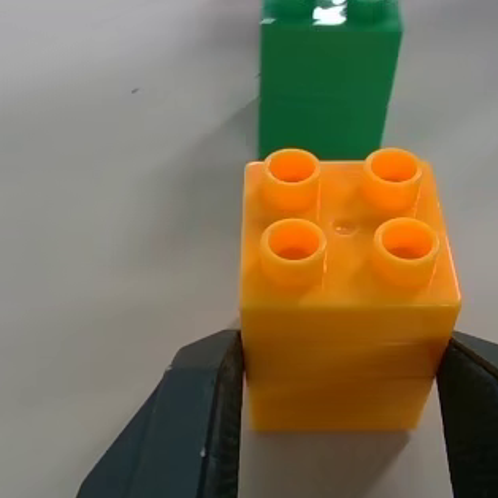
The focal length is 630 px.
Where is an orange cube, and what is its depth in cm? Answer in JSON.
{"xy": [351, 302], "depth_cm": 8.9}
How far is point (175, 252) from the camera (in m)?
0.14
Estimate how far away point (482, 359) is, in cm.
8.8
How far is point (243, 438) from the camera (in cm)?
10.5
